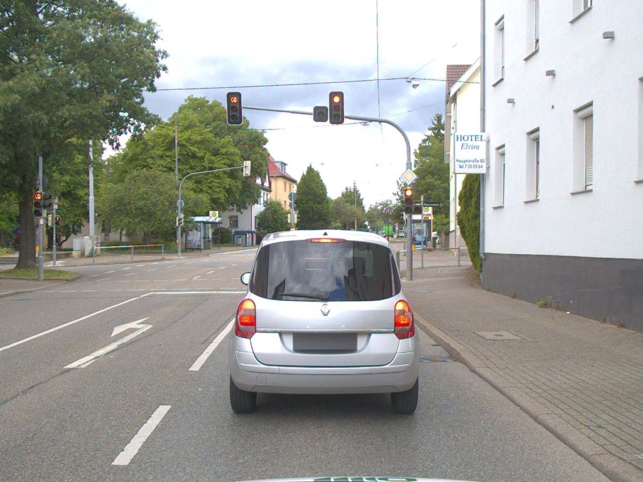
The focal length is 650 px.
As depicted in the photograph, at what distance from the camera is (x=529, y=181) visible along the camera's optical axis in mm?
13939

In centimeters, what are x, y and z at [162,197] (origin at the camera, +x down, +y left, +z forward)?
(-325, 1239, 5066)

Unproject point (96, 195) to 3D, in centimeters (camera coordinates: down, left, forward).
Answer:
(-386, 1999, 5796)

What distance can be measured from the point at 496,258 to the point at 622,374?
9501 mm

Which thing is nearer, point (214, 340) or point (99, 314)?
point (214, 340)

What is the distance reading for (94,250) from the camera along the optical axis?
45.8 m

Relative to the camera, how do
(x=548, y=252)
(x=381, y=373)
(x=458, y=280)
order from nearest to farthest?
1. (x=381, y=373)
2. (x=548, y=252)
3. (x=458, y=280)

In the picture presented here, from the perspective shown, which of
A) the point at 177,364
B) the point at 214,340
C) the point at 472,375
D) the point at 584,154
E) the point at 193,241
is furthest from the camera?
the point at 193,241

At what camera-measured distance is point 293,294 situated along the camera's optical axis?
17.5ft

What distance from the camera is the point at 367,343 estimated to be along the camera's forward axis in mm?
5231

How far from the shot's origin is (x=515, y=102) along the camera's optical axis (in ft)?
48.0

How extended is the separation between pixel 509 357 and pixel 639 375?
154 centimetres

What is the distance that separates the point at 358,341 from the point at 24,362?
16.6 feet

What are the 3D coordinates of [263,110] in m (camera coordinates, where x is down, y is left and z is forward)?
(-4.25, 1.97, 22.13)

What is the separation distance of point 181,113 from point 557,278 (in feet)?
211

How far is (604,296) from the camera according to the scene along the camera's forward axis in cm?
1049

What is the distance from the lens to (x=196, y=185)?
6215 centimetres

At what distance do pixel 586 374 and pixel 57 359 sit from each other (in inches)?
250

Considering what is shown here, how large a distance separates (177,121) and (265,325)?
65893 millimetres

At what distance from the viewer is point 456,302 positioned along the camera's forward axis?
1394 centimetres

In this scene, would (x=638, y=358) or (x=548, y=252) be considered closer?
(x=638, y=358)

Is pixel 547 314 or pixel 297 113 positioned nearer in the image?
pixel 547 314

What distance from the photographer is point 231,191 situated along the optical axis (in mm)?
65687
